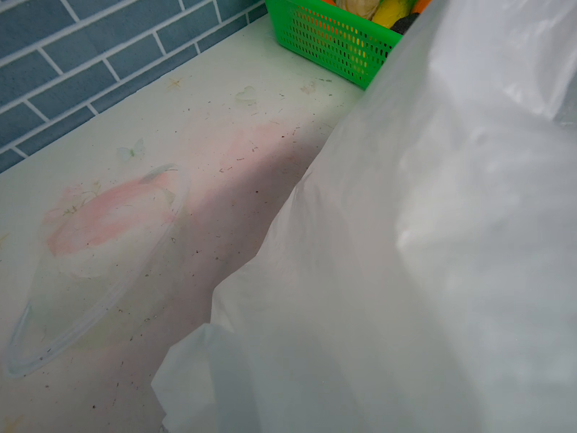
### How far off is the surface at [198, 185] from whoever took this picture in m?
Approximately 0.332 m

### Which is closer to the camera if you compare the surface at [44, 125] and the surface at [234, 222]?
The surface at [234, 222]

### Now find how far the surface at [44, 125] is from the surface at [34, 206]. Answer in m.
Approximately 0.147 m

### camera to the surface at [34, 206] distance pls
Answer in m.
Approximately 0.339 m

